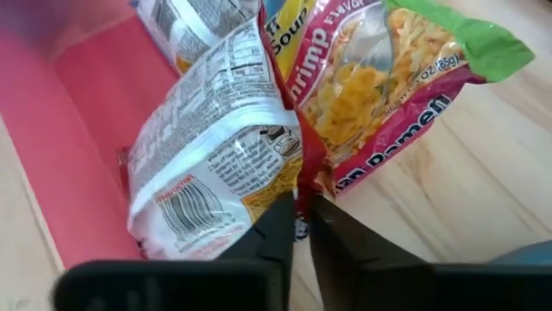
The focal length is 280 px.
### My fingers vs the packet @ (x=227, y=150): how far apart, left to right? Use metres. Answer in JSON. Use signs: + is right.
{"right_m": -0.03}

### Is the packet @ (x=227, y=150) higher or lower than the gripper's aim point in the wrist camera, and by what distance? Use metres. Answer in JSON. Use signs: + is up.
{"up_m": 0.02}

